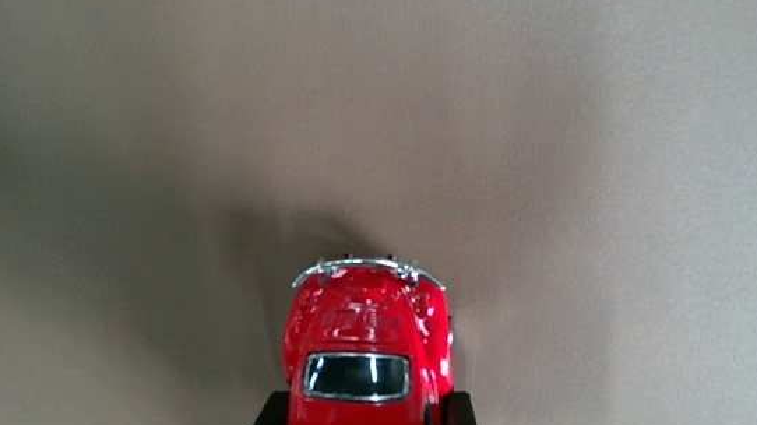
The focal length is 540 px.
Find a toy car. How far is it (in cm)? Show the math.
Pixel: (368, 371)
Edge pixels: (289, 401), (442, 401)
Span in the image = 442 - 289 = 153 px
Actual span ≈ 3.8 cm
Distance = focal length · actual span / span in the image = 540 · 3.8 / 153 = 13.4 cm
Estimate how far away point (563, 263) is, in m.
0.143
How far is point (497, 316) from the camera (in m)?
0.150
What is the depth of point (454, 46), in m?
0.135
